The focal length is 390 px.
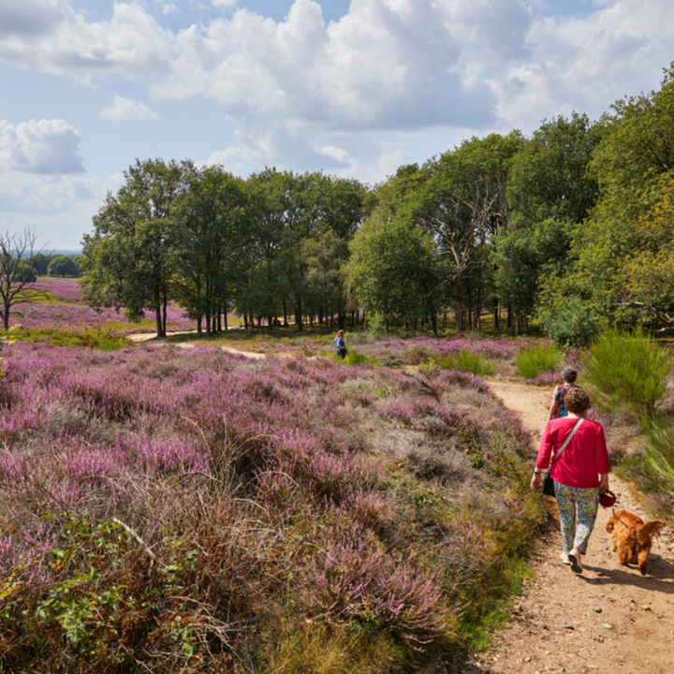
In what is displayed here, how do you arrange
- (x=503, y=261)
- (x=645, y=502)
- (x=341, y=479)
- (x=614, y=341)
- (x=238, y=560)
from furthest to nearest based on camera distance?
(x=503, y=261), (x=614, y=341), (x=645, y=502), (x=341, y=479), (x=238, y=560)

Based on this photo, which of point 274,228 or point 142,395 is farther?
point 274,228

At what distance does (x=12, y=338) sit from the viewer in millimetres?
5508

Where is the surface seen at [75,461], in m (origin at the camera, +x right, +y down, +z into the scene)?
(-2.22, 1.05, 3.29)

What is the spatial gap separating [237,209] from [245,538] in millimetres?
33932

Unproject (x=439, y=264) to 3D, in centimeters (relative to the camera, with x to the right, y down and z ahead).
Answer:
(779, -551, 2947)

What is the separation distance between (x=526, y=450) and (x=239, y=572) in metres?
5.97

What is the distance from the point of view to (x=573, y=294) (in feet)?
63.4

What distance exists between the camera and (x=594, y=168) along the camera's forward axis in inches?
826

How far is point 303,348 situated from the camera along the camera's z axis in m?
21.6

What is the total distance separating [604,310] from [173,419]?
1827 cm

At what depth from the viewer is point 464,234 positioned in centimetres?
3225

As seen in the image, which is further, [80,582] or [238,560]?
[238,560]

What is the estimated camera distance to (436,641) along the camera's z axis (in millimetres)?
3004

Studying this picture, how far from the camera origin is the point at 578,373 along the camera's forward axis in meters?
12.1

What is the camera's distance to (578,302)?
55.4ft

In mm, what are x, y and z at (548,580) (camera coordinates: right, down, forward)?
(2208, 2551, 4059)

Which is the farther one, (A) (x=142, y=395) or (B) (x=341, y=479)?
(A) (x=142, y=395)

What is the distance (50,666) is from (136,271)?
105ft

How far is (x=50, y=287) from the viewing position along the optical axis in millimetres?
56125

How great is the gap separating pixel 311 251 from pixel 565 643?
35180mm

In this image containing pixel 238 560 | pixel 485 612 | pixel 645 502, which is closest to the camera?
pixel 238 560

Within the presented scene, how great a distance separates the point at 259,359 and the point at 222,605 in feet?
34.2
